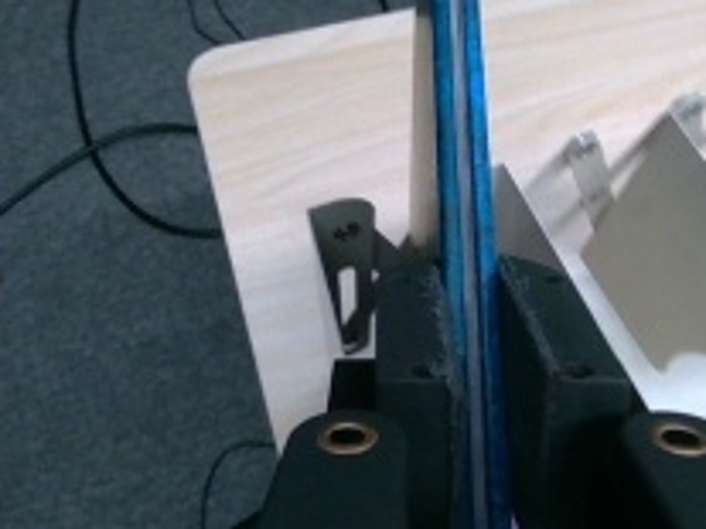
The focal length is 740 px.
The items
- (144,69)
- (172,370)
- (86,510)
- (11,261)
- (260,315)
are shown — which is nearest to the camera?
(260,315)

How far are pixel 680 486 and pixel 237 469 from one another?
3.280 ft

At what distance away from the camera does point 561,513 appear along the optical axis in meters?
0.08

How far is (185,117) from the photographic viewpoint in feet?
4.13

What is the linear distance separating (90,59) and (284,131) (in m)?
0.98

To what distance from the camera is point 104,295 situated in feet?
3.69

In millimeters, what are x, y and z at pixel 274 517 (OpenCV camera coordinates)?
(-6, 21, 61)

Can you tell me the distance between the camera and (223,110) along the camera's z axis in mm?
473

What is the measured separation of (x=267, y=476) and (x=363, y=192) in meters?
0.66

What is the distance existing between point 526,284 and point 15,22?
4.807ft

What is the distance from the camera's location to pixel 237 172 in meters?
0.45

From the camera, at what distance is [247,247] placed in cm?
43.2

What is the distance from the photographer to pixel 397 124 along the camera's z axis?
0.47 meters

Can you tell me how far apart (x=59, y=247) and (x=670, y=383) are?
0.99m

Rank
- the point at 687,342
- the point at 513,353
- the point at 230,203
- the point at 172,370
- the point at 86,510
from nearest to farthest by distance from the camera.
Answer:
the point at 513,353 < the point at 687,342 < the point at 230,203 < the point at 86,510 < the point at 172,370

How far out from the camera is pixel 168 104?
1272mm

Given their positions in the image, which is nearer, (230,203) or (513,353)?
(513,353)

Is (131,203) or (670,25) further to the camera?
(131,203)

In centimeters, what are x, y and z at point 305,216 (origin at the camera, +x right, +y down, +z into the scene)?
(-2.7, -2.8, 43.9)

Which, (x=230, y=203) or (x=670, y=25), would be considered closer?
(x=230, y=203)

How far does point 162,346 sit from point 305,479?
3.482 feet

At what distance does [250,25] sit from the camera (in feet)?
4.41

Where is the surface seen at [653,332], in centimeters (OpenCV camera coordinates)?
(15.5, 3.5, 37.1)
